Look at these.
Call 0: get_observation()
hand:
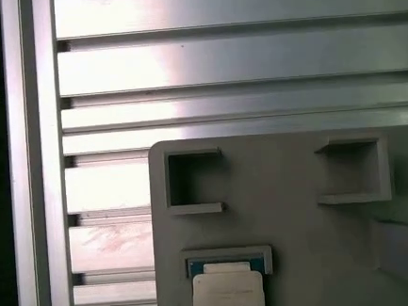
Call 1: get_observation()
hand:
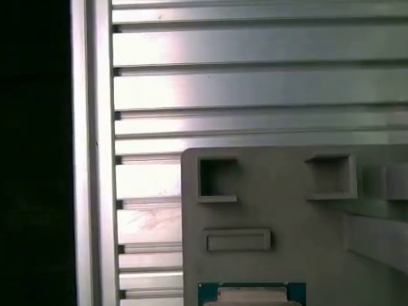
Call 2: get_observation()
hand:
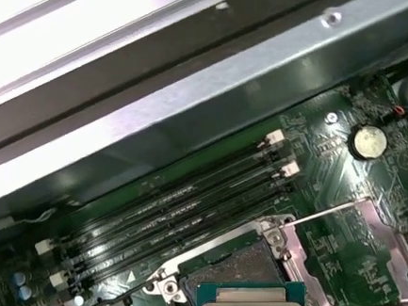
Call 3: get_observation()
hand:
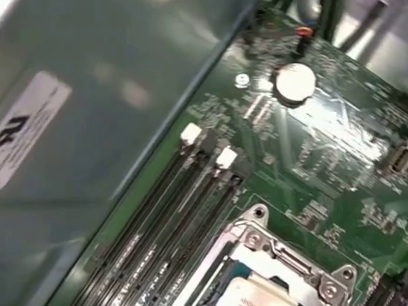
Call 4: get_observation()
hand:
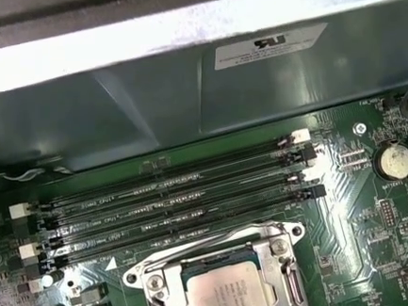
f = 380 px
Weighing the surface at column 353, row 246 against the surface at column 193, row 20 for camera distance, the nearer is the surface at column 193, row 20.
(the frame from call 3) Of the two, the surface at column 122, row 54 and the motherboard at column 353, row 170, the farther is the motherboard at column 353, row 170.
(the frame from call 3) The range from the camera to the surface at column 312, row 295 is 7.0 inches.
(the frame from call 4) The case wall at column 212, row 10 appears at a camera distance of 2.5 inches.
